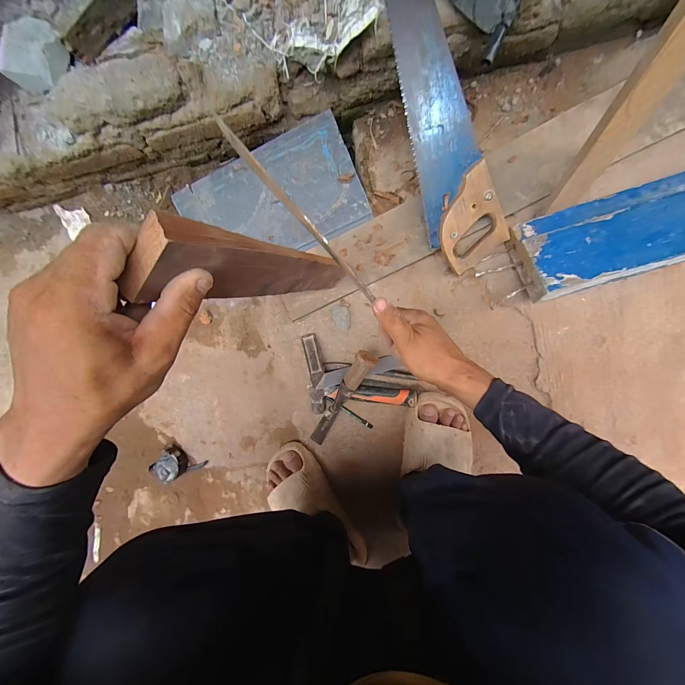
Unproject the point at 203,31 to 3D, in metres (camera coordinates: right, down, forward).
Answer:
(-0.209, -0.468, 0.432)

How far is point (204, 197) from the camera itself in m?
0.566

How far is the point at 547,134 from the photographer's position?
505 mm

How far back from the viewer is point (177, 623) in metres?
0.252

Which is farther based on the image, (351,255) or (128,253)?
(351,255)

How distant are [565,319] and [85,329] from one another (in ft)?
2.238

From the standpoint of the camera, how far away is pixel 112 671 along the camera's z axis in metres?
0.206

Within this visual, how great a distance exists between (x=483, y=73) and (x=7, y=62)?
2.574ft

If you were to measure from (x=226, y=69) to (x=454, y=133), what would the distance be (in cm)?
36.7

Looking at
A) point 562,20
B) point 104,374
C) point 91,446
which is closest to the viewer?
point 104,374

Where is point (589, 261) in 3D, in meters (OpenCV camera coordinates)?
(0.391, -0.128, 0.455)

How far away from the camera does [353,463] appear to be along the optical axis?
0.603 m

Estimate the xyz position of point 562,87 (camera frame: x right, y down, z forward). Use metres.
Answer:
(0.388, -0.449, 0.506)

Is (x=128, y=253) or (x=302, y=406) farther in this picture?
(x=302, y=406)

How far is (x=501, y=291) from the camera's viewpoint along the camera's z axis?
54.8 centimetres

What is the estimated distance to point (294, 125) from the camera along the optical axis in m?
0.542

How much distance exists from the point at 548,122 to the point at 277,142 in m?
0.488

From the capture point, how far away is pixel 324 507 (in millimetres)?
580

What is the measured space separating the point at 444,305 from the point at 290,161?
399mm

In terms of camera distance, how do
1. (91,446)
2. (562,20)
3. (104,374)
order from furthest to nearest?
(562,20) → (91,446) → (104,374)

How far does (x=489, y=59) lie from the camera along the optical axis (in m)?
0.387

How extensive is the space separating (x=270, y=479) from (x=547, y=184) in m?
0.764
